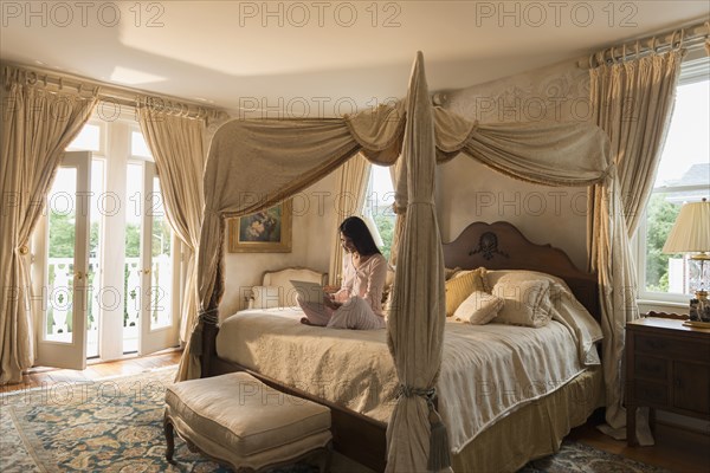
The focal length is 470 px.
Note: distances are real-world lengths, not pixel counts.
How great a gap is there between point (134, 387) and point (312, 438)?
264 cm

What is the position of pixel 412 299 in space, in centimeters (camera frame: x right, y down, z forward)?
(26, 29, 212)

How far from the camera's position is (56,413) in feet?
11.7

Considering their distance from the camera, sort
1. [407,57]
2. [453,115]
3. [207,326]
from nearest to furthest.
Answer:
[453,115] → [207,326] → [407,57]

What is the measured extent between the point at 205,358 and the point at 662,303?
3449 millimetres

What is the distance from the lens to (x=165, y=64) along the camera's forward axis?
435 centimetres

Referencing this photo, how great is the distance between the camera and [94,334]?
560 cm

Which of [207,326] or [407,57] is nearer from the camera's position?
[207,326]

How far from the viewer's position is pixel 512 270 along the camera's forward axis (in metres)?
4.14

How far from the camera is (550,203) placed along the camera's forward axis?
14.0ft

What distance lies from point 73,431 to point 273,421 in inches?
75.2

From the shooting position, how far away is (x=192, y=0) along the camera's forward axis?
3.20 m

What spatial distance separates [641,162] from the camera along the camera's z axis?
11.8 ft

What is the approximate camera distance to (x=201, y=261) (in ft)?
10.2

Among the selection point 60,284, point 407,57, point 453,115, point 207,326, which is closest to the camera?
point 453,115

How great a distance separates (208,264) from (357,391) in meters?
1.34

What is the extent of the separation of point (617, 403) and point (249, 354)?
2635 millimetres

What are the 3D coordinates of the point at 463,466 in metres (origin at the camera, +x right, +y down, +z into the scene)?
(0.52, 1.10, 2.25)

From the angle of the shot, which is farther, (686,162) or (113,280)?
(113,280)

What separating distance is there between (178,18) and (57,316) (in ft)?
11.2

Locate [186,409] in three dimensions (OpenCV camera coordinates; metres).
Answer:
(-0.90, 0.92, 2.50)

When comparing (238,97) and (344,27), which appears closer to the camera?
(344,27)

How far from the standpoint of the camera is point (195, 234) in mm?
5551
